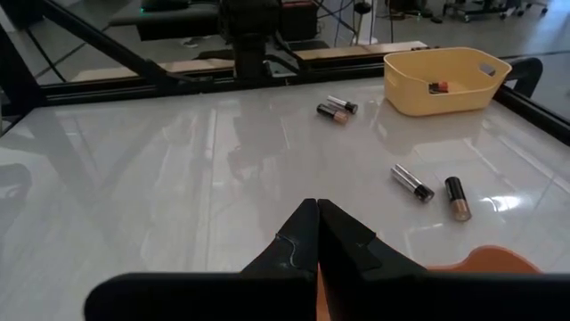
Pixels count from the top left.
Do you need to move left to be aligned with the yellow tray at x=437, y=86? No.
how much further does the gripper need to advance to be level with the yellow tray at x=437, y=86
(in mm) 377mm.
